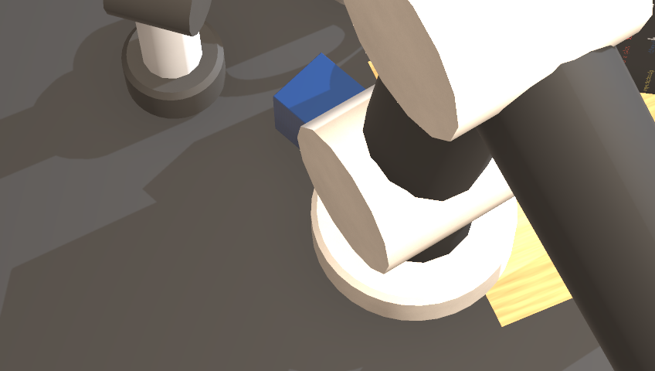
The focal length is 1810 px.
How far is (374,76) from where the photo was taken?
4.272 ft

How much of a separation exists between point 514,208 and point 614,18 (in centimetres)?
36.0

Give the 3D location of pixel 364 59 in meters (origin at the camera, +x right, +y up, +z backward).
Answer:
(0.027, 0.091, -1.309)

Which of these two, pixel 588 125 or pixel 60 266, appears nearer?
pixel 588 125

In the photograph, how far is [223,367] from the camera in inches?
47.48

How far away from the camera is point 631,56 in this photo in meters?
1.251

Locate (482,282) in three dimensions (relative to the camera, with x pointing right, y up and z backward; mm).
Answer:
(102, -64, -1197)

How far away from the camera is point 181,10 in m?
1.167

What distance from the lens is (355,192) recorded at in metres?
1.097

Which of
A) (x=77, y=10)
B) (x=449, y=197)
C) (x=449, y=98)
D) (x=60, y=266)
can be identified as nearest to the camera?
(x=449, y=98)

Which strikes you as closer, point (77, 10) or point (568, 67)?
point (568, 67)

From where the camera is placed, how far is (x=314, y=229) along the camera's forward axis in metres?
1.214

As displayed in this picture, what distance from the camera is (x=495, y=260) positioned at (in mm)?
1200

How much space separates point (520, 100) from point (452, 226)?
9.98 inches

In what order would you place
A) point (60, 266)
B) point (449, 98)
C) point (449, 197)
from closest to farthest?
1. point (449, 98)
2. point (449, 197)
3. point (60, 266)

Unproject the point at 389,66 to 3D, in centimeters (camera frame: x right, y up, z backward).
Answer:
(3.1, 6.0, -90.8)

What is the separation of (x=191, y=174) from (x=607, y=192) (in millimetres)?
434

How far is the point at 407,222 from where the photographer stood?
109.9 cm

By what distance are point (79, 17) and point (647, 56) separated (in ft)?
1.352

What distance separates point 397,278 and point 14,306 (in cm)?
26.1

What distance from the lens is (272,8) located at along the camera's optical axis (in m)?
1.328

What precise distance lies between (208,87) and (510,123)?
16.39 inches

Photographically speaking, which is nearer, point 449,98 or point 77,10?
point 449,98
